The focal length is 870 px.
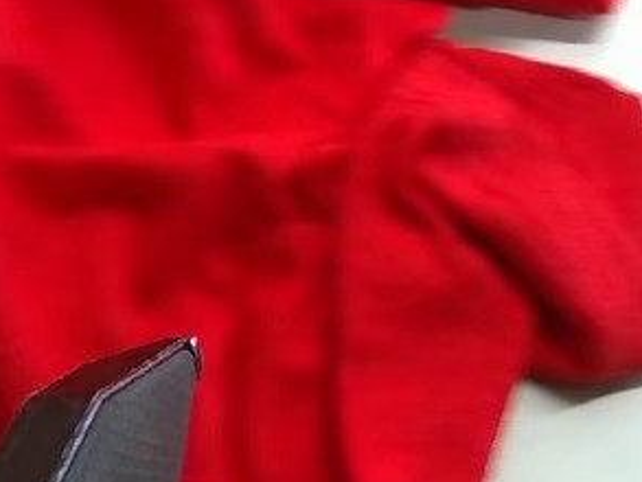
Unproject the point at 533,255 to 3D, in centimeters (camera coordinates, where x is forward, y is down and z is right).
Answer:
(14.2, 0.2, 3.5)

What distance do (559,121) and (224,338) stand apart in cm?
8.2

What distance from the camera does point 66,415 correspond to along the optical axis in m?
0.073

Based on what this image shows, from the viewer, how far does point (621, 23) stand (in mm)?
194

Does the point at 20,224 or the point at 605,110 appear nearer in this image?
the point at 20,224

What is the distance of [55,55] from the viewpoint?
139 mm

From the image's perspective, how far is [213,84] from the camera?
15.1 centimetres

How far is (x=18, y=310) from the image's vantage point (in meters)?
0.114

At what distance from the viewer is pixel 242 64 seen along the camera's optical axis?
158mm

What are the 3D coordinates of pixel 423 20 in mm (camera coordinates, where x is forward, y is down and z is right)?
(180, -45, 21)

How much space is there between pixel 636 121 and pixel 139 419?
0.129m

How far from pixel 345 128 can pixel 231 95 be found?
2.0 cm

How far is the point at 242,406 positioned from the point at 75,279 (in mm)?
29

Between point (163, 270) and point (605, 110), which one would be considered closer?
point (163, 270)

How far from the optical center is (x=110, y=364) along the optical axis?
0.086 meters

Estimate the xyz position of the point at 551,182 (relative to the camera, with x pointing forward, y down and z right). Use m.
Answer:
(0.155, -0.011, 0.042)

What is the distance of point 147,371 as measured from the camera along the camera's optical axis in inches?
3.31

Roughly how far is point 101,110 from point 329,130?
39 millimetres

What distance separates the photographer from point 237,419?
4.85 inches

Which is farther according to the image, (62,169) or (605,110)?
(605,110)

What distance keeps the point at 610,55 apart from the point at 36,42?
4.63 inches
